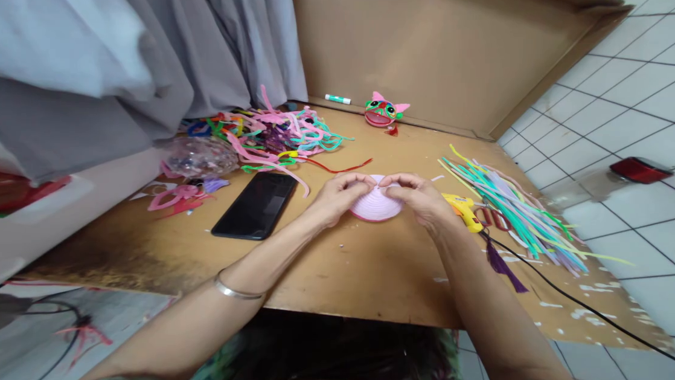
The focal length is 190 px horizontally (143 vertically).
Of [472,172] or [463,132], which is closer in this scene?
[472,172]

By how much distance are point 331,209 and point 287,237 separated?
65 mm

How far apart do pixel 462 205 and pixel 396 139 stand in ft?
1.137

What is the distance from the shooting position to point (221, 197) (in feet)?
1.189

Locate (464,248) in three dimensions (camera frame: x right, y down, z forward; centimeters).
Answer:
(15.1, 9.3, 21.4)

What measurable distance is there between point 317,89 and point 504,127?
75.4cm

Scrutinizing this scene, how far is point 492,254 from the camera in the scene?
327mm

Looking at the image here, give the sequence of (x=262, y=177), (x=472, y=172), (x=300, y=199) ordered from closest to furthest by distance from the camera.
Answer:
(x=300, y=199) < (x=262, y=177) < (x=472, y=172)

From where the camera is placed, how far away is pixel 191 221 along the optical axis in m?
0.328

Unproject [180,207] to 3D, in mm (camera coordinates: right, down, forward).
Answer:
(-251, 37, 347)

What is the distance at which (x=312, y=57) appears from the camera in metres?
0.618

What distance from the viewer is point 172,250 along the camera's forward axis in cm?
29.9

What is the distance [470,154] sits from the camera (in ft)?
1.879

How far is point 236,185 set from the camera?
1.245ft

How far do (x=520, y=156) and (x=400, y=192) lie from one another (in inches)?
26.54

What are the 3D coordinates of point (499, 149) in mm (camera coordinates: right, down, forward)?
(625, -205, 639)

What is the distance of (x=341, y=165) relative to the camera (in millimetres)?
469

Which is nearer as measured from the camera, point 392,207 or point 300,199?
point 392,207

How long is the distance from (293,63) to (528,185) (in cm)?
80.4

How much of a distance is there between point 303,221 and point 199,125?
297 millimetres

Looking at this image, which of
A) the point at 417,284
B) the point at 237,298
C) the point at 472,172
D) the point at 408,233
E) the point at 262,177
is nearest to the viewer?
the point at 237,298

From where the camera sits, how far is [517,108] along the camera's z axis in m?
0.595

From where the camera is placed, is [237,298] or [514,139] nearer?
[237,298]
